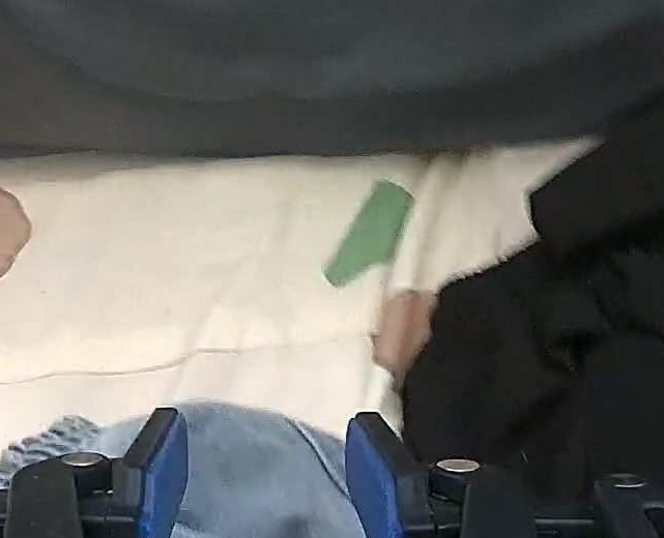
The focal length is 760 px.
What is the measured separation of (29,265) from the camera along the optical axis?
0.34 metres

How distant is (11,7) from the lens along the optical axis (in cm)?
30.6

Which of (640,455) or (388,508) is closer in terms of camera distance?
(388,508)

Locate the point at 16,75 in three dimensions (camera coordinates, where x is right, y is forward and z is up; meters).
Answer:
(-0.147, 0.330, 0.090)

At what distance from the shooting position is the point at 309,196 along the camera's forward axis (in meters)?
0.35

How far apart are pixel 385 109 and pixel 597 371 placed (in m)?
0.14

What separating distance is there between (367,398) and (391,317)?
3.6 cm

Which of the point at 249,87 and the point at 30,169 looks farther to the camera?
the point at 30,169

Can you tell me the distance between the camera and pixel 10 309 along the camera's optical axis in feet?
1.08

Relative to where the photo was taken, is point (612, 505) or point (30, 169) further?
point (30, 169)

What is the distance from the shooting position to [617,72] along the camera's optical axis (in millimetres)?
272

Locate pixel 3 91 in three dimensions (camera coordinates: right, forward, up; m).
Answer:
(-0.156, 0.337, 0.084)

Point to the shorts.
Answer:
(256, 528)

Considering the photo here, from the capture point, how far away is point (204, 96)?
0.33 meters

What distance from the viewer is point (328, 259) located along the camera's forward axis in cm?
33.0

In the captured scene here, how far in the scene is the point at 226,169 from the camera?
368 mm

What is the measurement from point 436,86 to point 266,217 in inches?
3.91

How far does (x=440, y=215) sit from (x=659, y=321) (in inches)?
4.53
